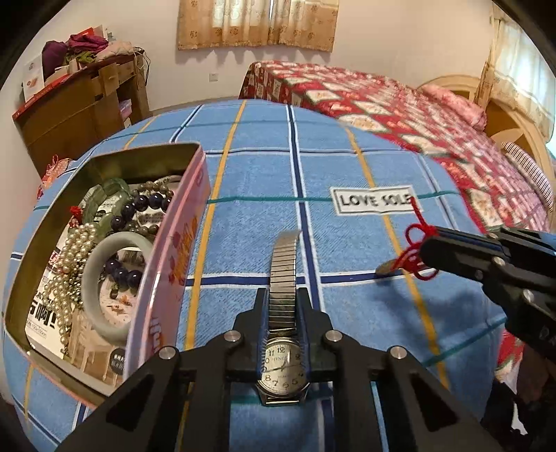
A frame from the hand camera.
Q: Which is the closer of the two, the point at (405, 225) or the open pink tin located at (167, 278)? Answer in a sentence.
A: Pretty sure it's the open pink tin located at (167, 278).
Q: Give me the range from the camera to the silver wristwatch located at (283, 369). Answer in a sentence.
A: I'd say 95 millimeters.
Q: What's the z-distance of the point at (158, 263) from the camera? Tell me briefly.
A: Roughly 96 millimeters.
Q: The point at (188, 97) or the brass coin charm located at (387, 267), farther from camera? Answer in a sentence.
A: My answer is the point at (188, 97).
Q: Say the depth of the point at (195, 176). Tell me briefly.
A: 143 millimeters from the camera.
